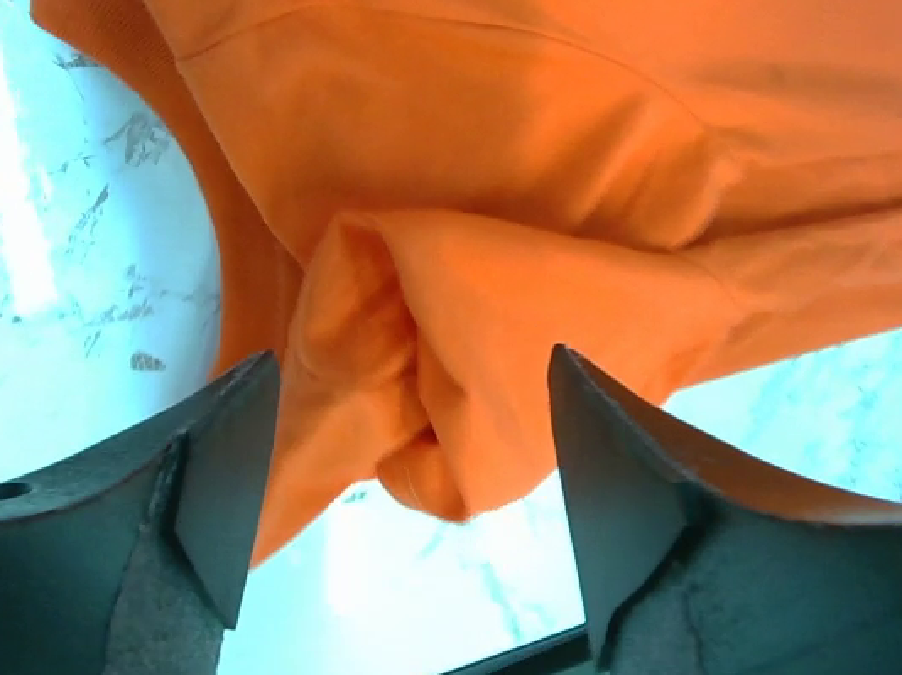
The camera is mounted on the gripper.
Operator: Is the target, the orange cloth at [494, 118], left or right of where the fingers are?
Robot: Right
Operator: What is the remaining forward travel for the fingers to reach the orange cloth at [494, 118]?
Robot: 8.4 cm
